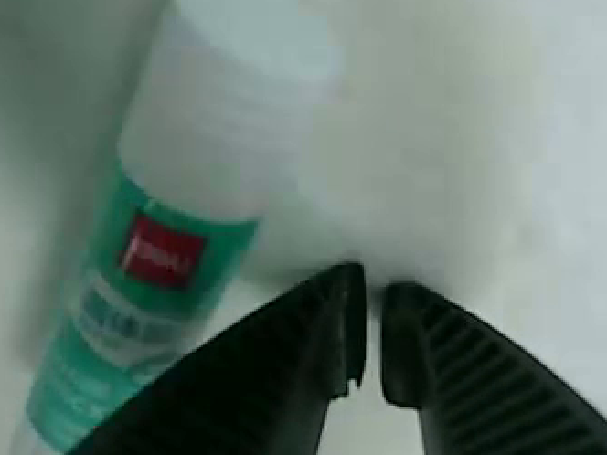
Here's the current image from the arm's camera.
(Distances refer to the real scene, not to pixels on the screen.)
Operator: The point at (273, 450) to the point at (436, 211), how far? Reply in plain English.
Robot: About 2 inches, straight-line.
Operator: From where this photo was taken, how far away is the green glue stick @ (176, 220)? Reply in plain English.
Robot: I'd say 5 inches.
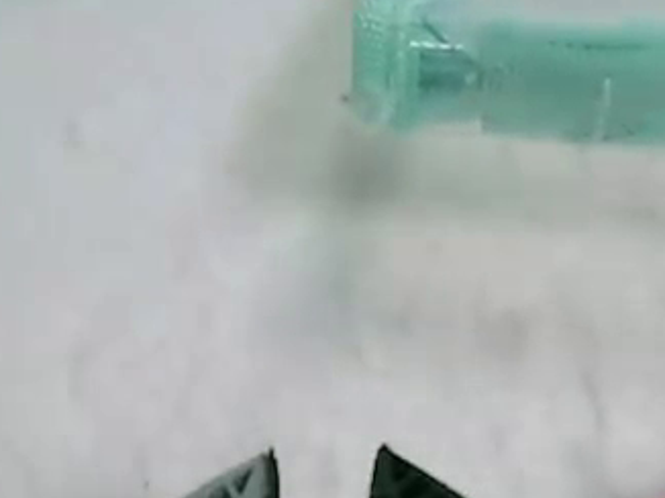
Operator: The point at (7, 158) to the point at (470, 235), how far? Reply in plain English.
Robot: About 5 inches, straight-line.
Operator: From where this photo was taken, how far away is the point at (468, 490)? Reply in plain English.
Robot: I'd say 7 inches.
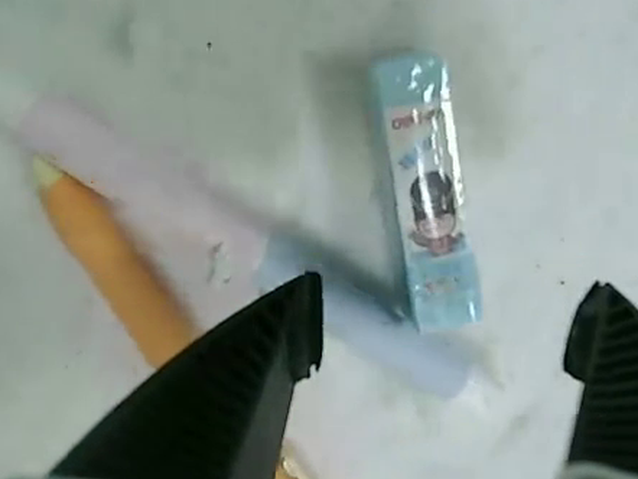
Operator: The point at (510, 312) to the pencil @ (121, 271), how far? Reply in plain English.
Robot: About 4 inches, straight-line.
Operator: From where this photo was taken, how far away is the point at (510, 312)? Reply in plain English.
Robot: I'd say 6 inches.
